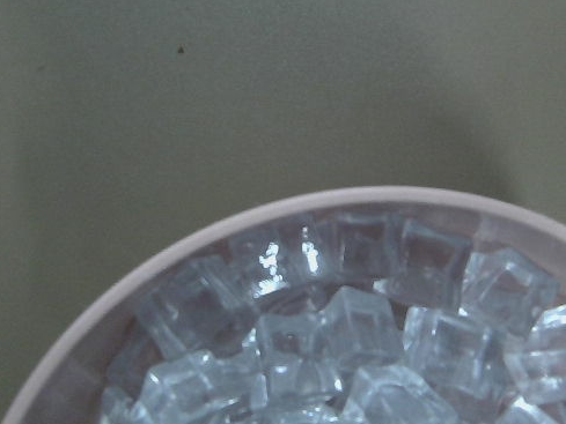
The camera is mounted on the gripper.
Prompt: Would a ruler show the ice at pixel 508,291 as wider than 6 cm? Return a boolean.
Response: False

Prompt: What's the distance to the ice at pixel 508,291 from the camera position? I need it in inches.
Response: Roughly 6.3 in.

